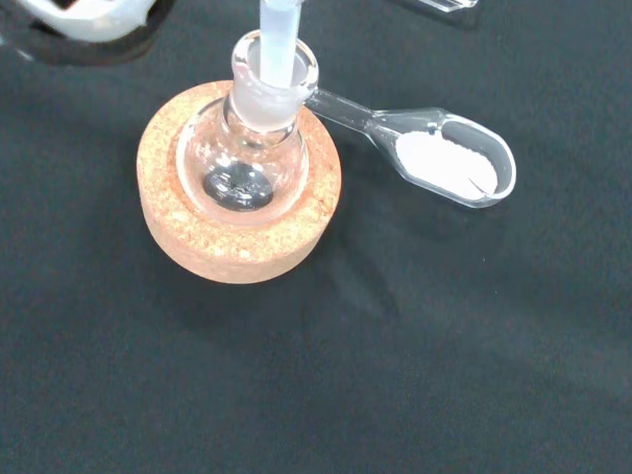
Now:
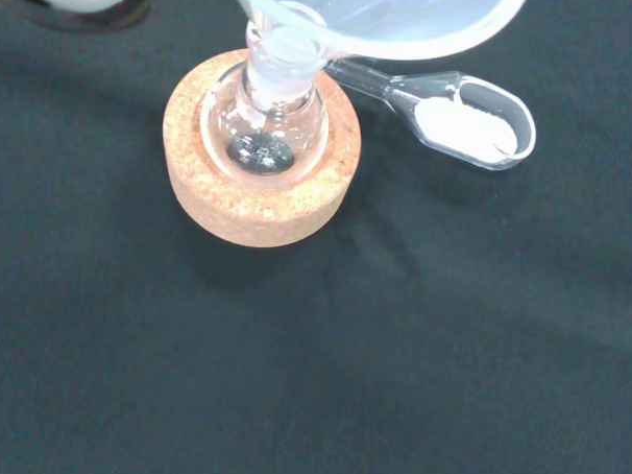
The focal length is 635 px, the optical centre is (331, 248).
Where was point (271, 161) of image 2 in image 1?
[249, 197]
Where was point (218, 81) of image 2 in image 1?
[196, 115]
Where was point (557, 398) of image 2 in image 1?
[532, 442]
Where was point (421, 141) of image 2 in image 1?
[402, 176]
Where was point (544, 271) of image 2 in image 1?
[522, 312]
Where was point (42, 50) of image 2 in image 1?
[12, 72]
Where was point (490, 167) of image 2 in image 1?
[470, 204]
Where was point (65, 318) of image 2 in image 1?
[29, 358]
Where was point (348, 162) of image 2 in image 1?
[328, 201]
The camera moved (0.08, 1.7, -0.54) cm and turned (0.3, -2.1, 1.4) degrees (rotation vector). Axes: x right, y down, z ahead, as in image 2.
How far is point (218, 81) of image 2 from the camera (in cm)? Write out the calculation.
Same point in image 1: (196, 115)
Lens distortion: small
Corrected for the turn = (196, 115) rotated by (-0.3, 2.1, -1.4) degrees = (217, 122)
Shift in y = 122 − 81 = 41 px
Pixels from centre = 122 − 248 = -126 px
Depth = (focal length × move down − pixels from centre × move ahead) ÷ shift = (635 × 1.7 − (-126) × (-0.54)) ÷ 41 = (1079.5 − 68.04) ÷ 41 = 1011.46 ÷ 41 = 24.7 cm
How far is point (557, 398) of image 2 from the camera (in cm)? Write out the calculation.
Same point in image 1: (532, 442)
Lens distortion: small
Corrected for the turn = (532, 442) rotated by (-0.3, 2.1, -1.4) degrees = (563, 443)
Shift in y = 443 − 398 = 45 px
Pixels from centre = 443 − 248 = 195 px
Depth = (focal length × move down − pixels from centre × move ahead) ÷ shift = (635 × 1.7 − 195 × (-0.54)) ÷ 45 = (1079.5 − (-105.3)) ÷ 45 = 1184.8 ÷ 45 = 26.3 cm
